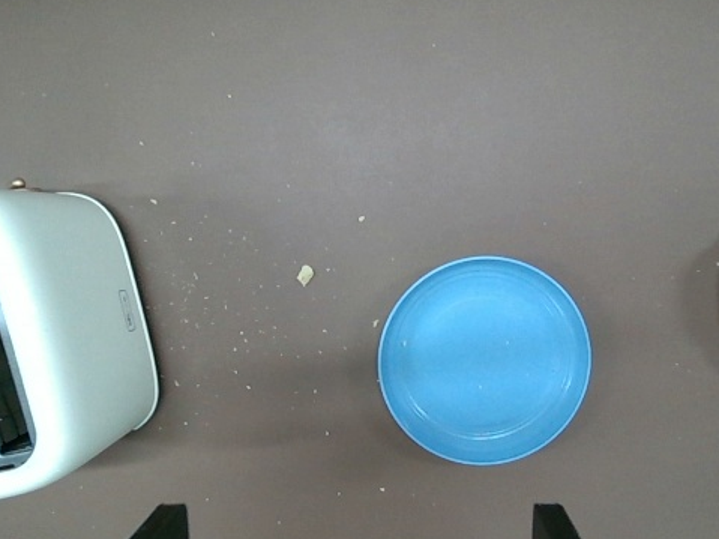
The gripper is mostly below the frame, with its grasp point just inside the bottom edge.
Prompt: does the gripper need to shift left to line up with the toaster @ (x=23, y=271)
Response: yes

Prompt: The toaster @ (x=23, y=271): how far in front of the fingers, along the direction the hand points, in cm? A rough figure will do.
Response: 24 centimeters

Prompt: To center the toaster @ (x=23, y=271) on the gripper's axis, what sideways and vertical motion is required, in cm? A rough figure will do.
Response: 25 centimeters left / 6 centimeters up

